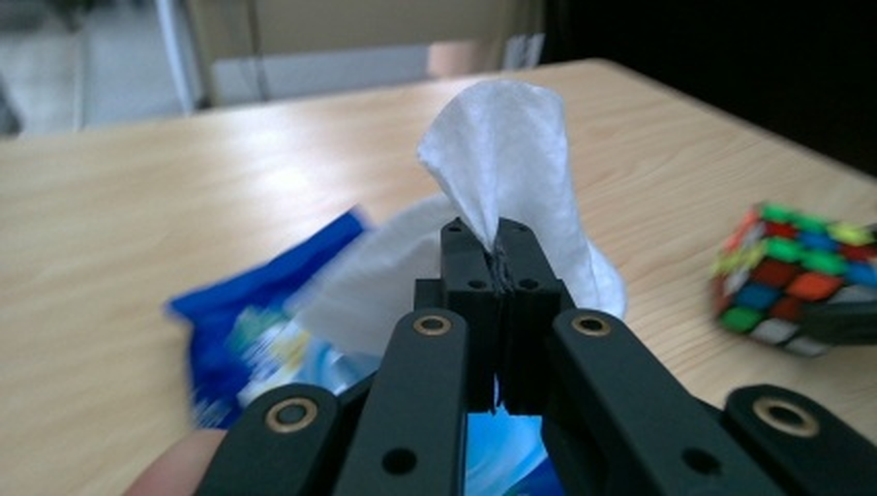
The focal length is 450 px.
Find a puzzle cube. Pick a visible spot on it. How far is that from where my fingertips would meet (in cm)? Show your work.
Where the fingertips would meet: pixel (478, 255), depth ~ 11.2 cm
Puzzle cube: pixel (795, 257), depth ~ 23.9 cm
Ahead = object depth - fingertip depth = 23.9 - 11.2 = 12.7 cm
Right of the fingertips ~ 18.2 cm
Down from the fingertips ~ 0.3 cm
Total distance = sqrt(ahead**2 + right**2 + down**2) = sqrt(12.7**2 + 18.2**2 + 0.3**2) = 22.2 cm
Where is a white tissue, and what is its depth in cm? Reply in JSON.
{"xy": [491, 151], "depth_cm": 10.9}
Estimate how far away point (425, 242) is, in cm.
11.9
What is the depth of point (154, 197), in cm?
32.7
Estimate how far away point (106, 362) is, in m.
0.221
